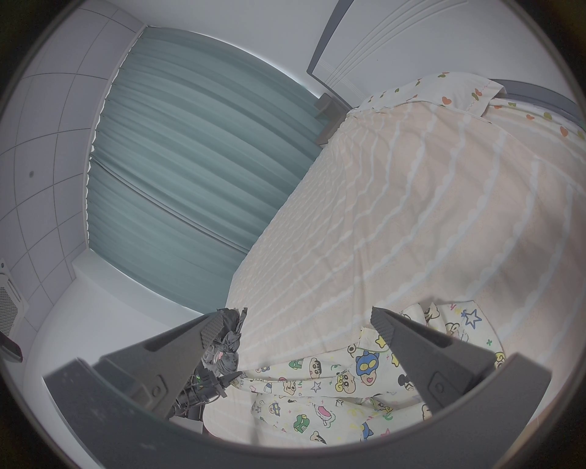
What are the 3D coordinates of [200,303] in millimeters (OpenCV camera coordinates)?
(-1459, 1081, 2158)

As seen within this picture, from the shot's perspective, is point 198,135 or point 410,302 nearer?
point 410,302

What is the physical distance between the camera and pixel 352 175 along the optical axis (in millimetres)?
531

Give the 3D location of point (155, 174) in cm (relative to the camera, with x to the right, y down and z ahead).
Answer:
(-145.5, -64.2, 127.2)

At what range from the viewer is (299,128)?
1.318 m

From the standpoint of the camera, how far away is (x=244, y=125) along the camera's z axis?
4.022 feet

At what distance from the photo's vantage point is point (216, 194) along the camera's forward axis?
149.3 cm

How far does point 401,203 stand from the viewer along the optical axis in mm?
312

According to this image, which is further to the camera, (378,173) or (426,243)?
(378,173)

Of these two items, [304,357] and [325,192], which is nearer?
[304,357]

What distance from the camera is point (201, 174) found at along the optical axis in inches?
54.01

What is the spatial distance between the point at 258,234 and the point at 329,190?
4.024 feet

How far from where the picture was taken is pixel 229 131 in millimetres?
1228

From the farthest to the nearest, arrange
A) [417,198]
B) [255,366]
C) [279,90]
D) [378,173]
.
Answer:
[279,90]
[255,366]
[378,173]
[417,198]

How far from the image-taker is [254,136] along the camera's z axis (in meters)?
1.286

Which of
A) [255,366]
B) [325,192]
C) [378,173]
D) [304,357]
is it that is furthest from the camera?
[325,192]

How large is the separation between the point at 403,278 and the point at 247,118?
159.8 cm

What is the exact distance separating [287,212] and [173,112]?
1483mm

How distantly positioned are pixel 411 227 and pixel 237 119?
1.563m

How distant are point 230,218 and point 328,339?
1572mm

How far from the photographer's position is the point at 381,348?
0.203 metres

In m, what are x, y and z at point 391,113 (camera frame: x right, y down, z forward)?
(0.267, -0.327, 0.316)

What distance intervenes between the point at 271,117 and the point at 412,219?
58.40 inches
